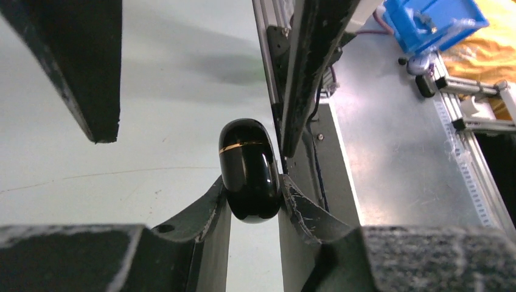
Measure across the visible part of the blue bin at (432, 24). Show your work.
Physical size ~ 23.4 cm
Edges: (391, 27), (484, 27)
Size in the image = 484 - 391 = 93 px
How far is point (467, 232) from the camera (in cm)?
3.3
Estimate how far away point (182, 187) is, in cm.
34.0
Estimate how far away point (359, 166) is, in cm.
47.4
